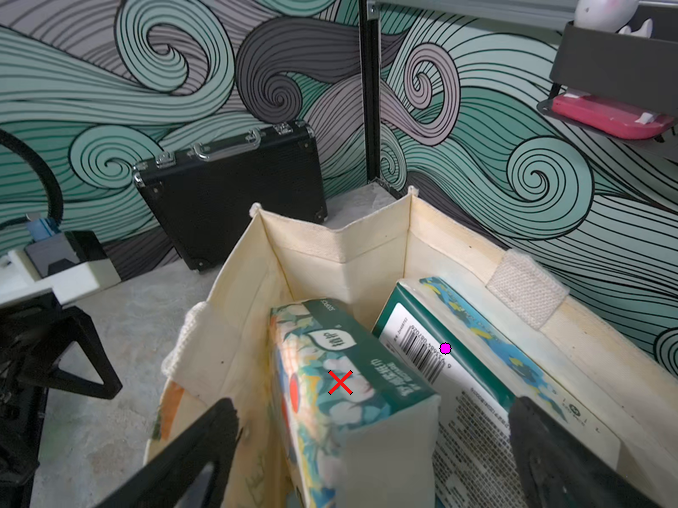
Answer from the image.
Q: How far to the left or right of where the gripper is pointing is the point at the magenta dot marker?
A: Something like 4.6 cm to the right.
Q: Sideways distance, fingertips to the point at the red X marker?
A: My estimate is 1.4 cm to the left.
